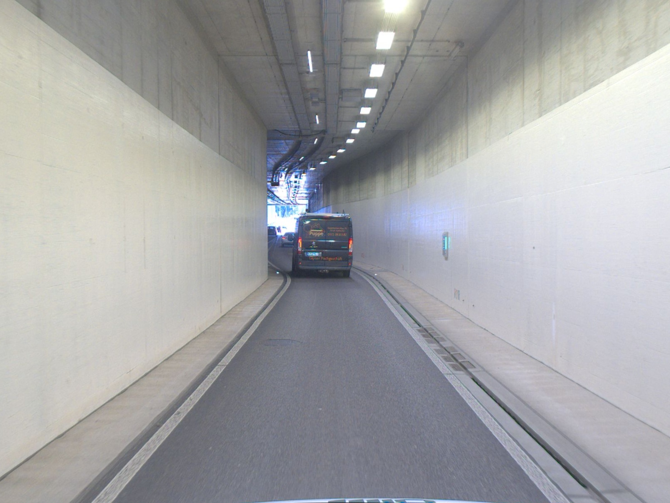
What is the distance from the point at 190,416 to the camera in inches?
242

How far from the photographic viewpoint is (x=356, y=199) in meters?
36.0

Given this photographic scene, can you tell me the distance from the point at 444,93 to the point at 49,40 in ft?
40.2

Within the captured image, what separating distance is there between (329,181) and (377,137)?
18128mm

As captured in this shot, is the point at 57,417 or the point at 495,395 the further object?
the point at 495,395

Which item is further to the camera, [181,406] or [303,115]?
[303,115]

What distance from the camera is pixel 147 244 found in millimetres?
7875

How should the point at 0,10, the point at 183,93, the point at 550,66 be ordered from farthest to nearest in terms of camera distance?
1. the point at 183,93
2. the point at 550,66
3. the point at 0,10

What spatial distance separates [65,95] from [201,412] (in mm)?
2856

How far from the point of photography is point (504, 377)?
7793mm

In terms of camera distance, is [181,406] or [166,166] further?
[166,166]

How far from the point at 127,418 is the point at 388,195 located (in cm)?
2283

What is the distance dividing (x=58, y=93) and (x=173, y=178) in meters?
3.90

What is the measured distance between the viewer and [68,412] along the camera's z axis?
5514mm

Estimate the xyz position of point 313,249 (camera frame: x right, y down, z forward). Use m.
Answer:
(-0.76, -0.08, 23.62)

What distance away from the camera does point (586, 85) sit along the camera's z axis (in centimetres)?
723

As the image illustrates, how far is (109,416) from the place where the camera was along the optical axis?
5.94 metres

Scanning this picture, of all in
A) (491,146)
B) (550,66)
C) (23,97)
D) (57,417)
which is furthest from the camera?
(491,146)

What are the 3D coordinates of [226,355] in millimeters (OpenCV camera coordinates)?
(-1460, 1342, 9178)

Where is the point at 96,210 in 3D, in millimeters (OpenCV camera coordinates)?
(-2163, -356, 6171)

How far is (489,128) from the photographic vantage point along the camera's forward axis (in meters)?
11.6

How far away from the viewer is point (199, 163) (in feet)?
36.4

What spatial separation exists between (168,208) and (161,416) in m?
3.47
